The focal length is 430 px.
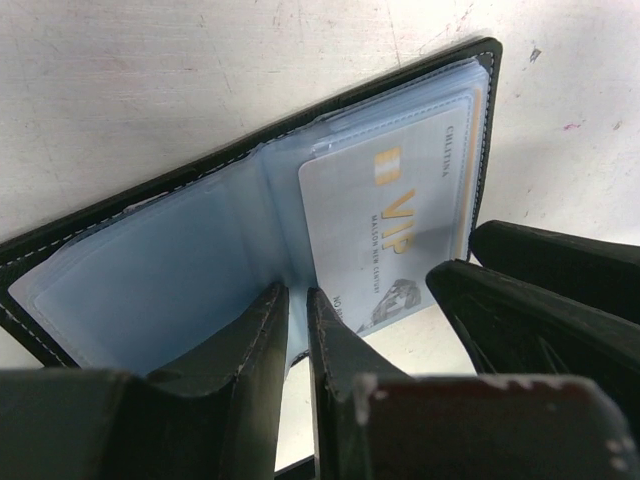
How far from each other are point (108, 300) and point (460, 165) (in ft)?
0.377

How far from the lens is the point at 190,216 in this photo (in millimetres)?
113

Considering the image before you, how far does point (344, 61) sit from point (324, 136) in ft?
0.067

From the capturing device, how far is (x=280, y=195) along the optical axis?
0.402 feet

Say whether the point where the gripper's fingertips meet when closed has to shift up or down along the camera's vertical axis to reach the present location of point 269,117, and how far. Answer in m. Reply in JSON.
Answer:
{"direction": "up", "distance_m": 0.051}

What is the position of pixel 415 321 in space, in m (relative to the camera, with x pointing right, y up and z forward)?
(0.049, -0.042, 0.222)

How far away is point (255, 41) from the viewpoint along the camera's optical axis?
10.1cm

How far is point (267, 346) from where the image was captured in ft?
0.334

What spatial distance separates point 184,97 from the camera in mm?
100

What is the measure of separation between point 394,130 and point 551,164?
117 mm

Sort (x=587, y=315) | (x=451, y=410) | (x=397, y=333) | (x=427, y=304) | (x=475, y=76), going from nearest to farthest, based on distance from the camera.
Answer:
1. (x=451, y=410)
2. (x=587, y=315)
3. (x=475, y=76)
4. (x=427, y=304)
5. (x=397, y=333)

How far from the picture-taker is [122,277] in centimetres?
11.0

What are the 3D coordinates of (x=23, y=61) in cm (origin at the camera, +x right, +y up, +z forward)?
(-5.6, 3.4, 8.0)

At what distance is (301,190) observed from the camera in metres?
0.121

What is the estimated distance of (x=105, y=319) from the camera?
0.113 metres

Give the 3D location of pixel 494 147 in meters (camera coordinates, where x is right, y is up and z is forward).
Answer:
(0.069, 0.037, 0.173)

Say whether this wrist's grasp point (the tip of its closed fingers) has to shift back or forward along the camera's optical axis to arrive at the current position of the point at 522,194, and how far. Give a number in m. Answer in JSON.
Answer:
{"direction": "forward", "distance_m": 0.056}

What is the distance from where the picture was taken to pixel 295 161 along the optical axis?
11.7 centimetres

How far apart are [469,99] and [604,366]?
82mm

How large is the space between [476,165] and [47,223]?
0.431 feet

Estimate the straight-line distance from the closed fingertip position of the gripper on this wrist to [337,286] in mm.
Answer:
15

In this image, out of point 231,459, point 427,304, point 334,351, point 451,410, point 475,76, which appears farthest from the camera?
point 427,304

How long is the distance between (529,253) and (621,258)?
0.088ft

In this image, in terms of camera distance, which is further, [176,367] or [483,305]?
[483,305]

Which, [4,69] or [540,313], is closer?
[4,69]

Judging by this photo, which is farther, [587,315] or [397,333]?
[397,333]

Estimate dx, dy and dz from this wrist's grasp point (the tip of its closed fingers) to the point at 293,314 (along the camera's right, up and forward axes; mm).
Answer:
(-1, -8, 7)
